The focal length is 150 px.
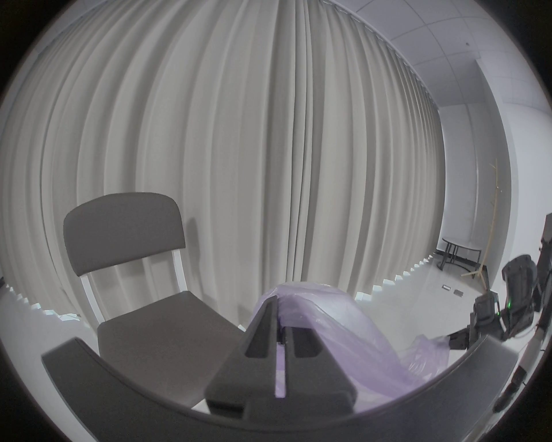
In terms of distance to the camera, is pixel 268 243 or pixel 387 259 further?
pixel 387 259

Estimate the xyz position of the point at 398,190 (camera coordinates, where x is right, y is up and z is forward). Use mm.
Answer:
(1027, 263, 1016)

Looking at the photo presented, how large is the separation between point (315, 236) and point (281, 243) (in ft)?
0.739

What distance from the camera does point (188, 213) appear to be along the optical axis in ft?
1.972

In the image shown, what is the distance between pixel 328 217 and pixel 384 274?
972 mm

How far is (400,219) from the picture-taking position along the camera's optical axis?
1138 mm

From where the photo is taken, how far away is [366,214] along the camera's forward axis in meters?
0.898

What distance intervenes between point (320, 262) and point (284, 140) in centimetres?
67.7

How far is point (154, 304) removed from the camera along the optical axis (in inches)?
14.93

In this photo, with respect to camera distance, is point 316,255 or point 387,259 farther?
point 387,259

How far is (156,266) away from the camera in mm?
500

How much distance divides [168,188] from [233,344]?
597 millimetres

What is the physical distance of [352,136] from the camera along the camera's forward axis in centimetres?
76.3

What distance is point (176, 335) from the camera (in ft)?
0.945

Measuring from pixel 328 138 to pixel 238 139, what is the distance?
46.8 centimetres

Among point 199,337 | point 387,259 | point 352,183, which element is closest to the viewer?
point 199,337

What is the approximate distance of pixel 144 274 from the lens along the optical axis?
52.3cm

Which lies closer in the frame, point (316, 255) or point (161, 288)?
point (161, 288)

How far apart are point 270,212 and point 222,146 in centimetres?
36.0

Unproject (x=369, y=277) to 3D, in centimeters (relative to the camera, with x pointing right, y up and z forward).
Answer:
(77.7, -46.2, 107.6)

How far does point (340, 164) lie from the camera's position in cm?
78.0

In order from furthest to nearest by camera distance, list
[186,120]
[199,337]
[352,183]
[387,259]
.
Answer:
[387,259] > [352,183] > [186,120] > [199,337]

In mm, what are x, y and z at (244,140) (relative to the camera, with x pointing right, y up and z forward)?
(-139, 353, 584)
